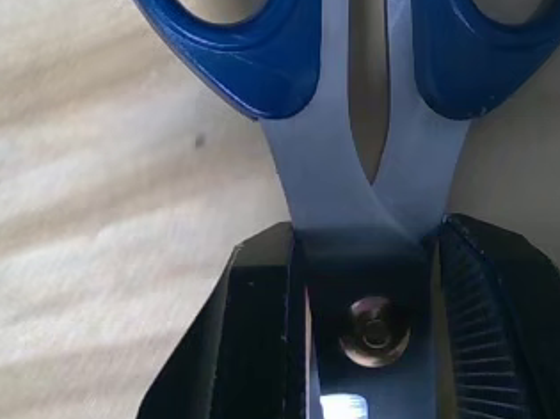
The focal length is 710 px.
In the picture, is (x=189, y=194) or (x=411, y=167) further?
(x=189, y=194)

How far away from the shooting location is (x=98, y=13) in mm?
117

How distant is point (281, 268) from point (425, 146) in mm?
27

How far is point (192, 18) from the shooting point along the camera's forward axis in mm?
89

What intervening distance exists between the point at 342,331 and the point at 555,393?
1.50 inches

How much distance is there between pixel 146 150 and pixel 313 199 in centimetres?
3.5

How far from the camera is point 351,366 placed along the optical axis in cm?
9.9

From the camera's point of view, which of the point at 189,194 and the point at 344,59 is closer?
the point at 344,59

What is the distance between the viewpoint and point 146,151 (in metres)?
0.116

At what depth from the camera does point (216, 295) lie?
7.8 centimetres

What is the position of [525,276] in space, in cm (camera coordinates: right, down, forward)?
(2.7, 0.7, 7.6)

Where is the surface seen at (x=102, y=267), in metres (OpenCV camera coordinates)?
(-0.029, 0.010, 0.119)

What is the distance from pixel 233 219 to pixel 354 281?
26 millimetres

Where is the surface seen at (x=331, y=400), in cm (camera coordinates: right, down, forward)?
(0.7, 2.7, 10.1)

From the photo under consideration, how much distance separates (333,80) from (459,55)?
1.6cm

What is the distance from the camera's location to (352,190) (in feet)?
0.307

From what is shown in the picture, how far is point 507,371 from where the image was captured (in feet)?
0.225

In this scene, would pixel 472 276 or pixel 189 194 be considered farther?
pixel 189 194

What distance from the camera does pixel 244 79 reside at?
3.56 inches

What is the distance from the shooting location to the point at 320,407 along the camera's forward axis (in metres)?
0.101

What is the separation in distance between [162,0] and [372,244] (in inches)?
1.64
